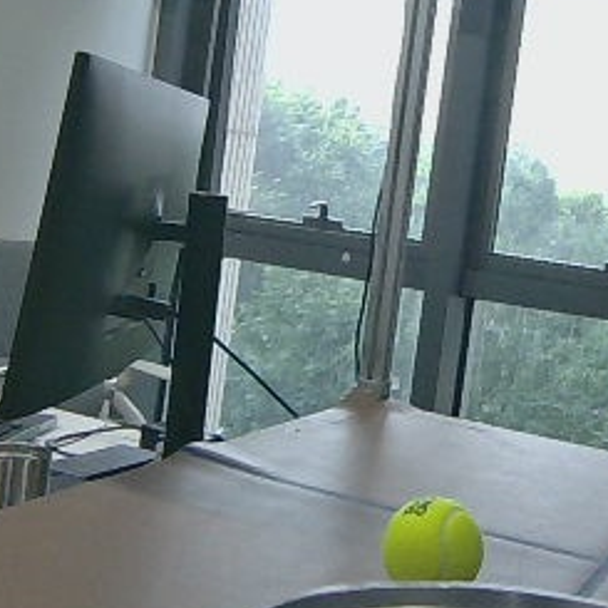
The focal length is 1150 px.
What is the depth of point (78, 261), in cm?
103.5
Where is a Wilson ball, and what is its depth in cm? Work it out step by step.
Location: (430, 539)
Opposite edges: (385, 538), (480, 538)
Apparent span = 480 - 385 = 95 px
Real span ≈ 6.1 cm
Depth = focal length * real span / apparent span = 1150 * 6.1 / 95 = 73.8 cm
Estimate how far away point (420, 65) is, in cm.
138.1
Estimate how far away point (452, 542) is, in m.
0.742
